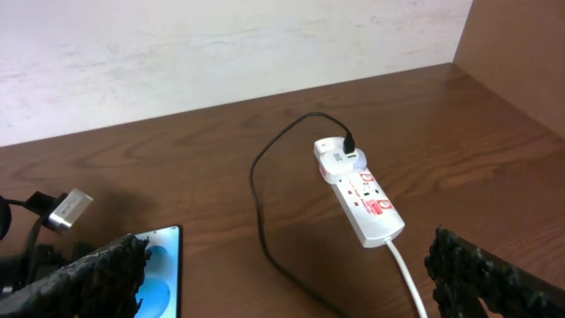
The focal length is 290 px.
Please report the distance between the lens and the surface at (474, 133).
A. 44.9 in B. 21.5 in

B

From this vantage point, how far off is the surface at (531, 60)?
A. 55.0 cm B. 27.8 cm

A

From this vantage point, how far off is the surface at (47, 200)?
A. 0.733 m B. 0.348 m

B

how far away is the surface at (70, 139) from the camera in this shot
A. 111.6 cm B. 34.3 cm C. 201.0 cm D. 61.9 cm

D

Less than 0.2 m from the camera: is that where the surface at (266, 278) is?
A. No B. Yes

A

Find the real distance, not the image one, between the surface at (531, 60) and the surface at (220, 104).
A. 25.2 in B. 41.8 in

A

